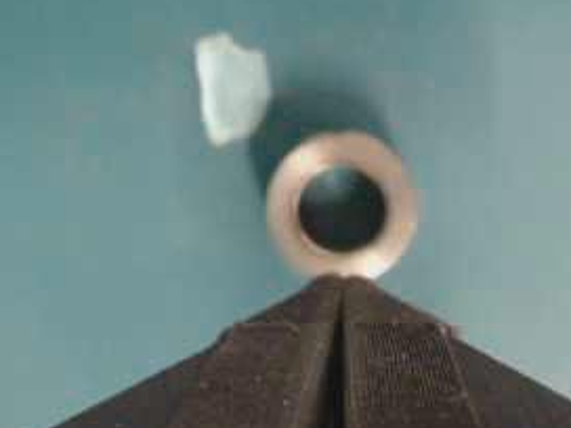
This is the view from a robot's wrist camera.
In camera coordinates, the washer at (341,204) has a depth of 0.222 meters.
The z-distance from the camera to pixel (68,236) is 0.224 meters.
From where the picture was taken, pixel (30,317) is about 0.226 meters away.
The camera's distance to pixel (498,315) comes out to 0.223 meters.
A string stretched from the washer at (341,204) to pixel (276,198) would measure 0.012 meters.
A string stretched from pixel (498,315) to pixel (30,317) would measure 0.078 meters.
